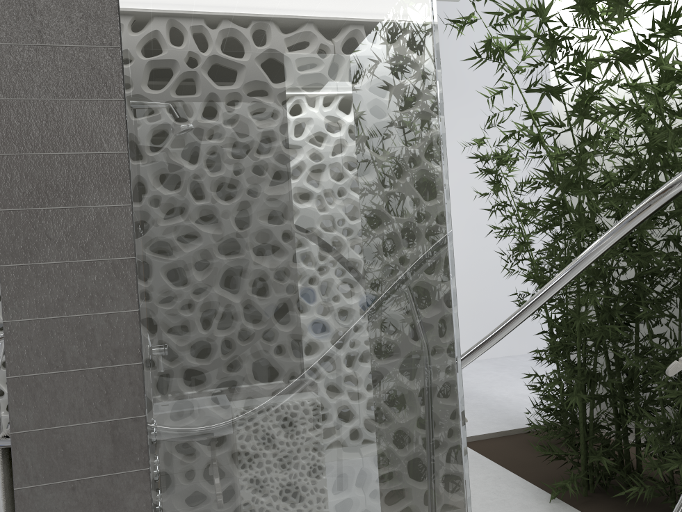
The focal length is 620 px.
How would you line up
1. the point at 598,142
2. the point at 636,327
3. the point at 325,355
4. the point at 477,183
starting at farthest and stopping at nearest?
1. the point at 477,183
2. the point at 636,327
3. the point at 598,142
4. the point at 325,355

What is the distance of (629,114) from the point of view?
3.89m

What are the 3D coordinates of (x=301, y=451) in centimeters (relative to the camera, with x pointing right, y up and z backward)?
(-11, -53, -166)

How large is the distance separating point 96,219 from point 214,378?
0.50 meters

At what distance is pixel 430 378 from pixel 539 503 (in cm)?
285

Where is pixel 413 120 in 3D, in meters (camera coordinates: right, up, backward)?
(0.21, 0.39, -1.78)

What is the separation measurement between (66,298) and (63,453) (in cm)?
38

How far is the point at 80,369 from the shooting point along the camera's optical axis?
151 cm

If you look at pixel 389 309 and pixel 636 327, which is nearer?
pixel 389 309

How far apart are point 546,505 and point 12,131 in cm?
387

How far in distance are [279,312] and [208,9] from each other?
0.82m

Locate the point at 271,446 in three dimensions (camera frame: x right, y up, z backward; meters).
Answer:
(-0.19, -0.51, -1.64)

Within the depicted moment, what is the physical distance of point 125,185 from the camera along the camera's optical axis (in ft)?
5.09

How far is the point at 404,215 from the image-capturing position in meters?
1.77

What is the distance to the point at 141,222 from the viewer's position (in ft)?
5.12

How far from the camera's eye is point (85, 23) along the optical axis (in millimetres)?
1533

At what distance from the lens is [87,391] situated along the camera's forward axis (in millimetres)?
1514

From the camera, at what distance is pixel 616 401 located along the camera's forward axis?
4.58 meters

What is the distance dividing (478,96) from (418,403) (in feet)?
28.2

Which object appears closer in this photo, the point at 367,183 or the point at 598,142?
the point at 367,183

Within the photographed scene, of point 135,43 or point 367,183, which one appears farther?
point 367,183

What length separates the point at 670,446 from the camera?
3.67 metres

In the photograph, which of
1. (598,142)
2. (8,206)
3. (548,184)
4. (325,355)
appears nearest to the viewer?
(8,206)
